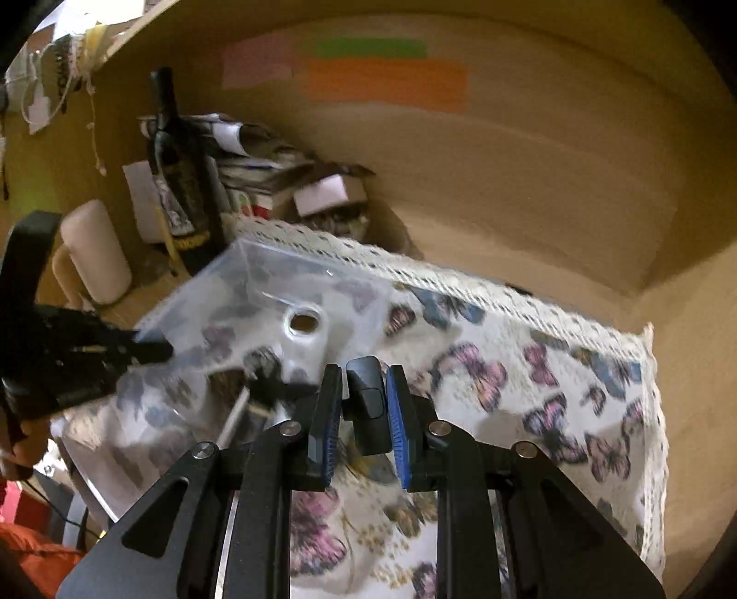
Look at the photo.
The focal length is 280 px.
The actual distance between the surface at (x=478, y=431) and the surface at (x=304, y=110) is close to 17 inches.
The surface at (x=478, y=431) lies at roughly 8 inches from the camera.
The surface at (x=304, y=110) lies at roughly 13 inches from the camera.
The surface at (x=171, y=187) lies at roughly 10 inches from the camera.
The camera is separated from the surface at (x=409, y=381) by 10 inches.
The surface at (x=298, y=328) sits 9 inches from the camera.
